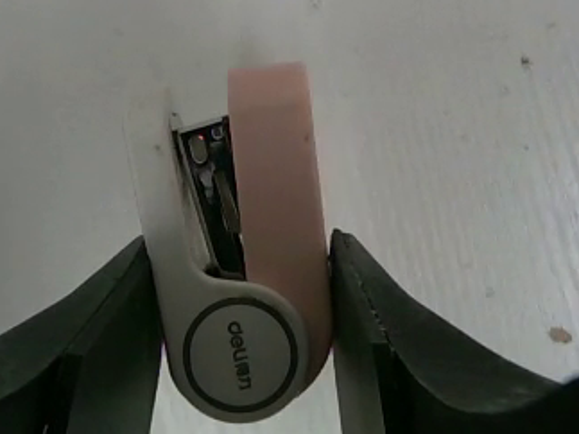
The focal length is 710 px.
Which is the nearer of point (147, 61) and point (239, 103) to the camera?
point (239, 103)

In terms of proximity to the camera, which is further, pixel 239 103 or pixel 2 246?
pixel 2 246

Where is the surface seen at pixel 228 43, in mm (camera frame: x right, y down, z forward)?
(-16, -46, 187)

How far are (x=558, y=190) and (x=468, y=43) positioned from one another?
4.3 cm

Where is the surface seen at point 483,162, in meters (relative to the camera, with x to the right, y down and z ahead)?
(0.049, -0.014, 0.182)

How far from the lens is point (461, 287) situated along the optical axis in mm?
186

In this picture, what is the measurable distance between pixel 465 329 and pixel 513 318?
12mm

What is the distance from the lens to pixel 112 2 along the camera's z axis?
7.51 inches

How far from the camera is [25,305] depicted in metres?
0.204

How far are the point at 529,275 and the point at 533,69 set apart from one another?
0.172 feet

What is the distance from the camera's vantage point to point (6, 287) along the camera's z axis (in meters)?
0.204

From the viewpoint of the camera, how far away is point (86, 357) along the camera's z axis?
84mm

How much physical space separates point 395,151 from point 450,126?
0.61 inches

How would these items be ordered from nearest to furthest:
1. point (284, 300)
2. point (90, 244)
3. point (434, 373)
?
1. point (434, 373)
2. point (284, 300)
3. point (90, 244)

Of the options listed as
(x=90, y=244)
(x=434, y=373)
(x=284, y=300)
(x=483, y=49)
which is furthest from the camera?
(x=90, y=244)

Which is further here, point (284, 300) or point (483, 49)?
point (483, 49)

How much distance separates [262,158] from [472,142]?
0.073 metres

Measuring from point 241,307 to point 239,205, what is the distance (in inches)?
0.72

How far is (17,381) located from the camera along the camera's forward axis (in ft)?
0.250

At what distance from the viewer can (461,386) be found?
0.242 feet

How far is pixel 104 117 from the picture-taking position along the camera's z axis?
0.195m

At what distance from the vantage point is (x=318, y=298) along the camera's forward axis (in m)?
0.131

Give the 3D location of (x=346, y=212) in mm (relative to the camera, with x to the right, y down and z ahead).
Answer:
(15, -1, 188)
